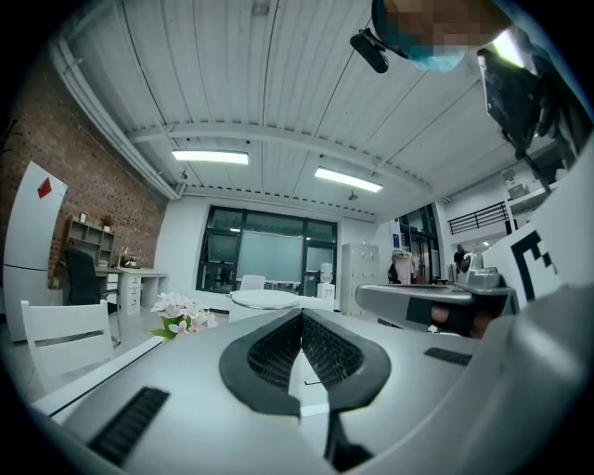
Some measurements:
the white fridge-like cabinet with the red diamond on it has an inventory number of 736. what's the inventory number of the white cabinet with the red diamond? it's 736
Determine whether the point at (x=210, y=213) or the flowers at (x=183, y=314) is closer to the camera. the flowers at (x=183, y=314)
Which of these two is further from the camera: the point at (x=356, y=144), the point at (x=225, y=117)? the point at (x=356, y=144)
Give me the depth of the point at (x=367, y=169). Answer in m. 2.21 m
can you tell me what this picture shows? it's a fisheye view from a gripper in a bright room with a brick wall on the left, white furniture, some flowers, and a person with a blurred face leaning in at the top.
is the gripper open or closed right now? it looks partly open, with a gap between the two black fingers.
